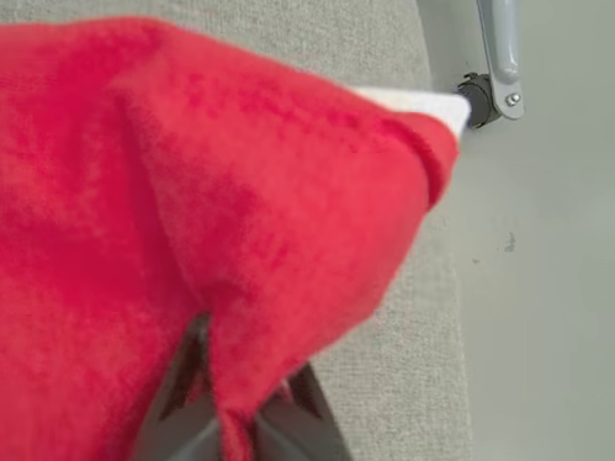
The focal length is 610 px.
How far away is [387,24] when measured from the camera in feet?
0.930

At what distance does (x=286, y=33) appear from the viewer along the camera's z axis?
237 millimetres

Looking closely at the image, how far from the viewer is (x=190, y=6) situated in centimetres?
21.4

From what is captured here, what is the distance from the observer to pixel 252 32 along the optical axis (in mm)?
226

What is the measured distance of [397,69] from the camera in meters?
0.275
